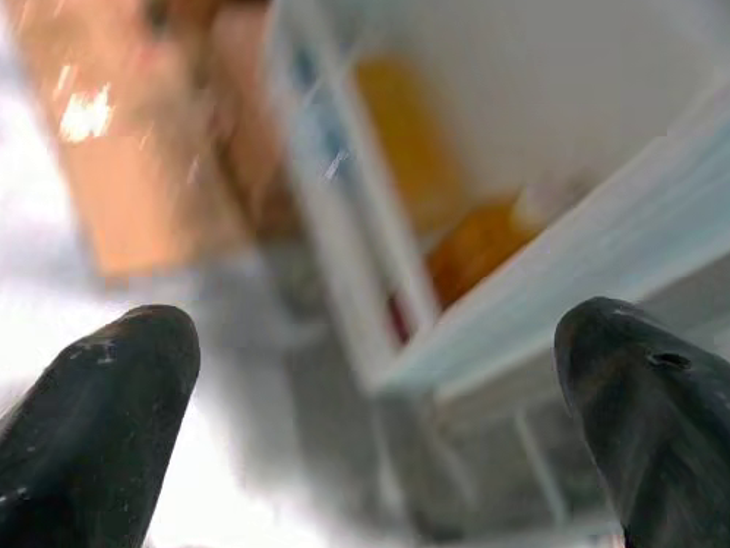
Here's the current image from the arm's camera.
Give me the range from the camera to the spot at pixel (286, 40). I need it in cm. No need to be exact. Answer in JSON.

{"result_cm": 49}

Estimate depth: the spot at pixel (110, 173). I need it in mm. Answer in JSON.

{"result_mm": 790}

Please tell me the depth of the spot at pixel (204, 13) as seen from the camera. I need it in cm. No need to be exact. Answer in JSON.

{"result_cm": 91}

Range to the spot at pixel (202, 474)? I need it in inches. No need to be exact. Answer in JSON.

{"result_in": 26}

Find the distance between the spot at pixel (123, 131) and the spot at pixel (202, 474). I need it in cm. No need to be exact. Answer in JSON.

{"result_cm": 48}

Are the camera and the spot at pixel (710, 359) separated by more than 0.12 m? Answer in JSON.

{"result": false}

